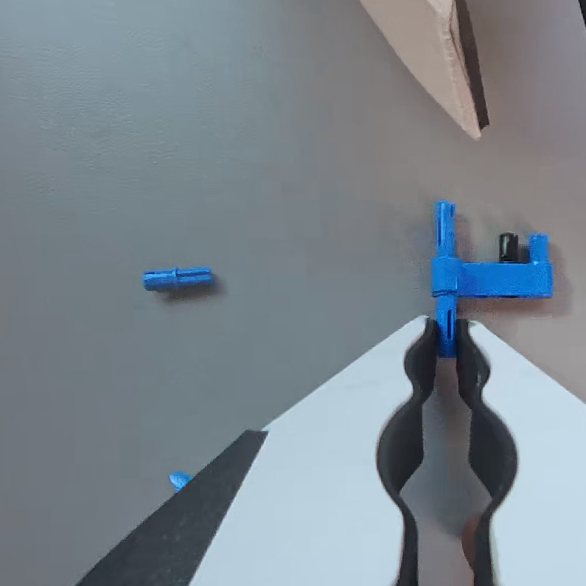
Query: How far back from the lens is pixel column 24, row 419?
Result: 0.169m
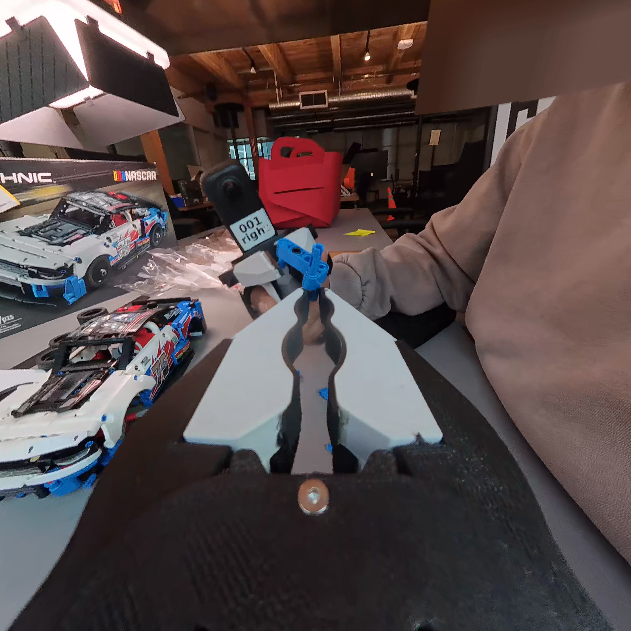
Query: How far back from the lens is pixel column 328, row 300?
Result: 0.120m
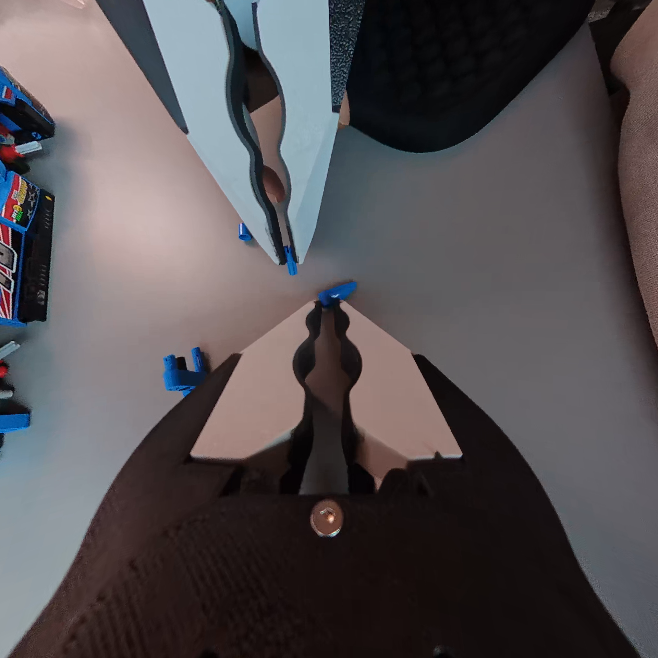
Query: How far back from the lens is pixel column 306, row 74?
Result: 0.102m
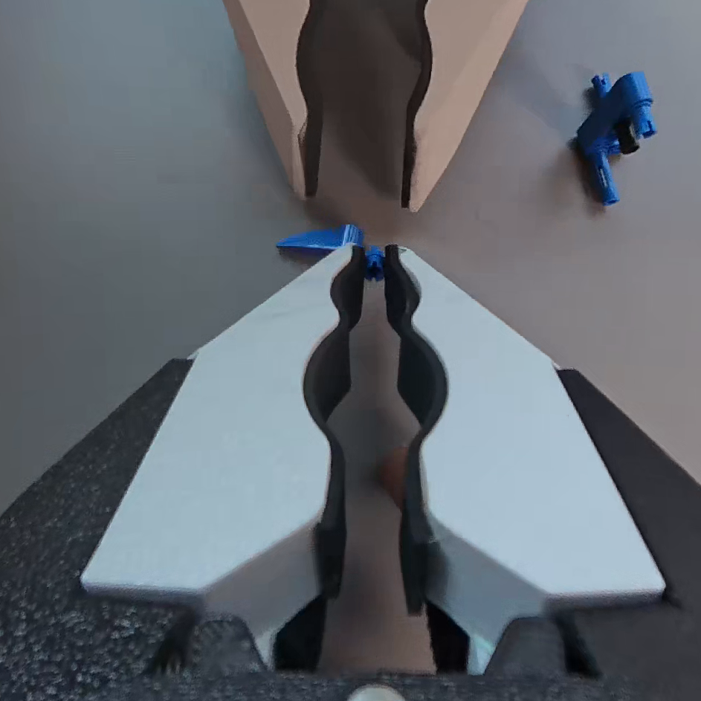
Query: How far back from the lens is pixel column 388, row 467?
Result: 0.154m
